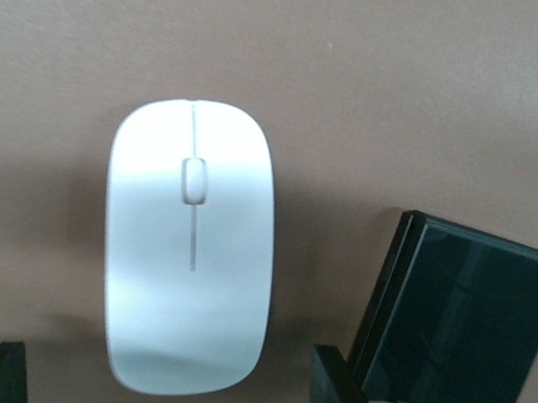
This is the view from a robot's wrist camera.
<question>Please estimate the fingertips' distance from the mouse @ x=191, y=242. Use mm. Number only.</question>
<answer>42</answer>
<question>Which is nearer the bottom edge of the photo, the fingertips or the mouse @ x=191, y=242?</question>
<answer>the fingertips</answer>
